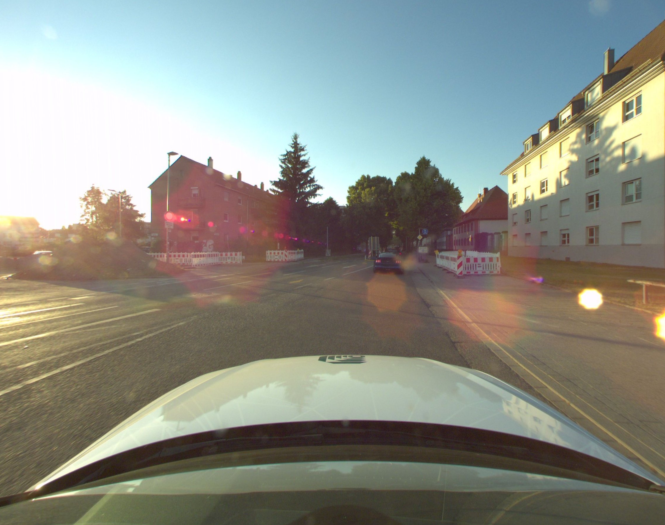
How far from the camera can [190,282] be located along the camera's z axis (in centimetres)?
1328

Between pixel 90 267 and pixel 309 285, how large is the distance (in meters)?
12.3

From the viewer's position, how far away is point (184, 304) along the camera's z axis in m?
7.97

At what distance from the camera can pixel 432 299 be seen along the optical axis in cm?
900

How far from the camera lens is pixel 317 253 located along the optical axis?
135 feet

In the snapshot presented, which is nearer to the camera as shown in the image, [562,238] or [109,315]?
[109,315]

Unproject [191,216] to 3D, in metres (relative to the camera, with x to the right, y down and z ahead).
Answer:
(-17.82, -5.84, 36.19)

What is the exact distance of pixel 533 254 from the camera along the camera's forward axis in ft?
104

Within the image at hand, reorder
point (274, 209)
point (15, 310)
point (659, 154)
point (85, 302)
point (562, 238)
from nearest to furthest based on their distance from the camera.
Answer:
point (15, 310)
point (85, 302)
point (659, 154)
point (562, 238)
point (274, 209)

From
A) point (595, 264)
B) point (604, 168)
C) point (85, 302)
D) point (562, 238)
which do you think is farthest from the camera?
point (562, 238)

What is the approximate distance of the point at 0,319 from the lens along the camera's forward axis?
21.1 feet

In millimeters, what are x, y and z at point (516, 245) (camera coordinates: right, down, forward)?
(23835, -2220, 36482)

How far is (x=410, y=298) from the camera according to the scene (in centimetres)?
905

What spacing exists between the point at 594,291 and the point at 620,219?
15.5 metres

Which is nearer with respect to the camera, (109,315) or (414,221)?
(109,315)

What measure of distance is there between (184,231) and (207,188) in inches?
242

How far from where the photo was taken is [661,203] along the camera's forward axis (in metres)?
16.0

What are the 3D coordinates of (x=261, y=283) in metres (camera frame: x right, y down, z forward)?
(-3.06, 0.86, 12.35)

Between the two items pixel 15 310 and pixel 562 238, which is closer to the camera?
pixel 15 310

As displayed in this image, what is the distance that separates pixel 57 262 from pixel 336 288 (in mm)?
16708

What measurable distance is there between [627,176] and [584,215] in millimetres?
4922

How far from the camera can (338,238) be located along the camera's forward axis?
63.8m

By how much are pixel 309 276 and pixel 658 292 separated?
1297 cm
